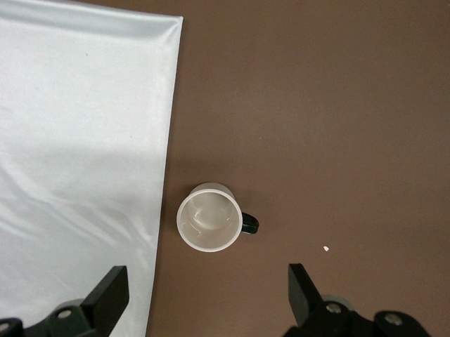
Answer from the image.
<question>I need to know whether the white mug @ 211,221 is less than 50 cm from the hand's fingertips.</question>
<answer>Yes.</answer>
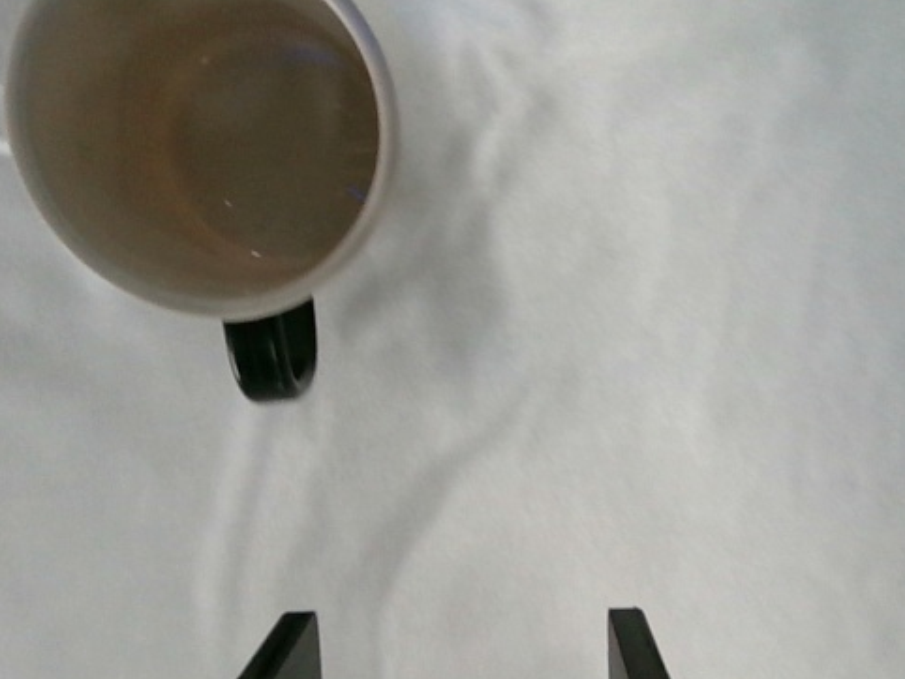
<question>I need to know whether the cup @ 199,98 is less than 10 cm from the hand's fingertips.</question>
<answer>No.</answer>
